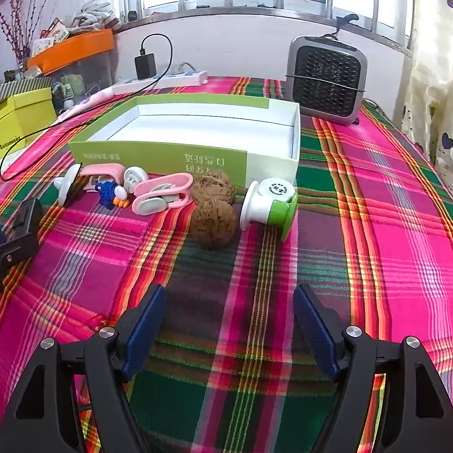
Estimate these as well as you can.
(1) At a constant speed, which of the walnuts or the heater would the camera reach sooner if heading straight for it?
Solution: The walnuts
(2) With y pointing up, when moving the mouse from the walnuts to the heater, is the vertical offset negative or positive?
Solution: Positive
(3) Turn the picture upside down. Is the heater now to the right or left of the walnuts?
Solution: Left
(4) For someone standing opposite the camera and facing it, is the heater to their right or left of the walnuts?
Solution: Left
